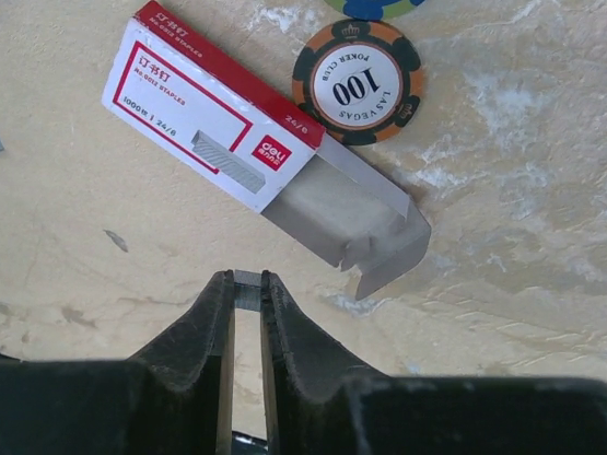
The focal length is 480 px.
Is point <69, 22> less than 10 centimeters away from where the picture was taken? (yes/no)
no
Figure out the depth difference between point <172, 28> and the closer point <417, 429>
about 10.7 centimeters
Work out how far point <80, 321> is from point <35, 325>.
about 3.8 centimeters
Could you figure out which of point <80, 321> and point <251, 70> is farther away?
point <80, 321>
What distance separates point <35, 325> from the camera?
about 27.6 centimeters
